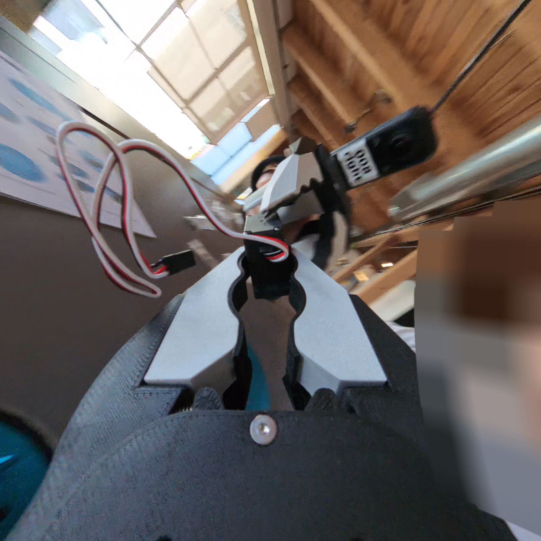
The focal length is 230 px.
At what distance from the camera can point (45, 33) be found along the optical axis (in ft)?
8.232

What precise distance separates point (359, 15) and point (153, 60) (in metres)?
2.745

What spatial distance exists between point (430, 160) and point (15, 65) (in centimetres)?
412.2

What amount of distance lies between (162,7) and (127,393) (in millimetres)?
4561

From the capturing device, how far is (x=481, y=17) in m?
1.760

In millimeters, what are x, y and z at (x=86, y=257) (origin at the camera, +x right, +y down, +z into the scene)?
(-159, -11, 198)

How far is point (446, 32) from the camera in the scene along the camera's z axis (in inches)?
79.89

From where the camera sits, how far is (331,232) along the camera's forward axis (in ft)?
0.608

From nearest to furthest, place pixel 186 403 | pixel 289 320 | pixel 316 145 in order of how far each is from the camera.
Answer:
pixel 186 403
pixel 316 145
pixel 289 320

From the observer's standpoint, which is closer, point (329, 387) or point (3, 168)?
point (329, 387)

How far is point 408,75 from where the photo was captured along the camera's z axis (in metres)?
2.492

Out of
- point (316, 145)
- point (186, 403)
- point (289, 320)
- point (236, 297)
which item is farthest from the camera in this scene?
point (289, 320)

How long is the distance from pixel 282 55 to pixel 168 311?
5593 millimetres

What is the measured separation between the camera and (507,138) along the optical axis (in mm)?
1572

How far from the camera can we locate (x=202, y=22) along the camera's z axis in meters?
3.210

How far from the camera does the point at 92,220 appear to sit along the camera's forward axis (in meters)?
0.097

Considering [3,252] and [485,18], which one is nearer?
[3,252]

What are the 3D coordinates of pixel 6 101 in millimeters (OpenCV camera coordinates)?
(-276, -176, 240)

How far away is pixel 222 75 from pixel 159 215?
197.76 inches

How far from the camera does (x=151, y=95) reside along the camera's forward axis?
11.884 feet

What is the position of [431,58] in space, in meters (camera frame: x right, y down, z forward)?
(1.612, -2.130, 2.302)

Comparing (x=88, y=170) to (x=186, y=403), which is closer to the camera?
(x=186, y=403)

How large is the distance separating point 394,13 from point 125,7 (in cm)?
302.6
